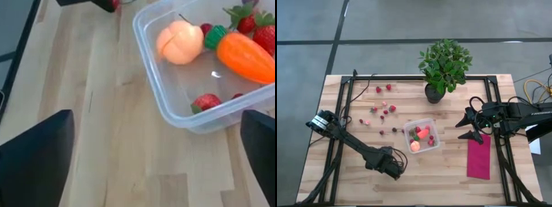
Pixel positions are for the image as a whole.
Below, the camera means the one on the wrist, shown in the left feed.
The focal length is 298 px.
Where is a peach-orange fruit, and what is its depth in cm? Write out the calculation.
Pixel: (180, 43)
Opposite edges: (156, 42), (203, 42)
Size in the image = 203 − 156 = 47 px
Physical size ≈ 5.4 cm
Distance = focal length × physical size ÷ size in the image = 298 × 5.4 ÷ 47 = 34.2 cm
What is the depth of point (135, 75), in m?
0.393
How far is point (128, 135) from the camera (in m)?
0.344
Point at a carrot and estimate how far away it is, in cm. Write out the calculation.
Pixel: (247, 57)
Opposite edges: (232, 70), (253, 42)
Size in the image = √((253 − 232)² + (70 − 42)²) = 35 px
Physical size ≈ 3.6 cm
Distance = focal length × physical size ÷ size in the image = 298 × 3.6 ÷ 35 = 30.7 cm
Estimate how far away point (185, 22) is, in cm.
34.9
